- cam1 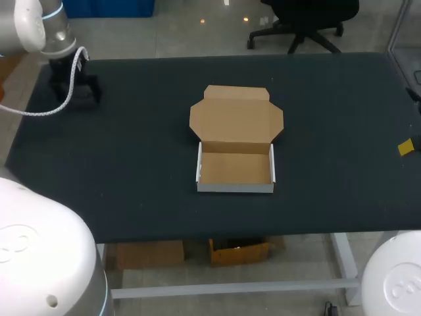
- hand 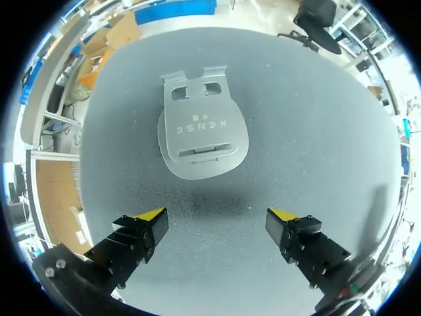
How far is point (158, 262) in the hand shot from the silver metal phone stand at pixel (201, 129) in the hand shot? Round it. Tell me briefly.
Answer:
The distance is about 16 cm.
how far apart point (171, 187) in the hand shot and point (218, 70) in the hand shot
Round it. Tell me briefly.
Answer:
Close to 12 cm.
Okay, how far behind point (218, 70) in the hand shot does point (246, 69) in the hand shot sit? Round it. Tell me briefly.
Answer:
3 cm farther.
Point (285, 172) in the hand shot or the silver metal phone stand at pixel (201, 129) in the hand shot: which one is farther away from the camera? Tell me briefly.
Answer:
Point (285, 172) in the hand shot, I'd say.
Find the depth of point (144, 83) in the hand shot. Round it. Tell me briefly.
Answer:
I'd estimate 13 cm.
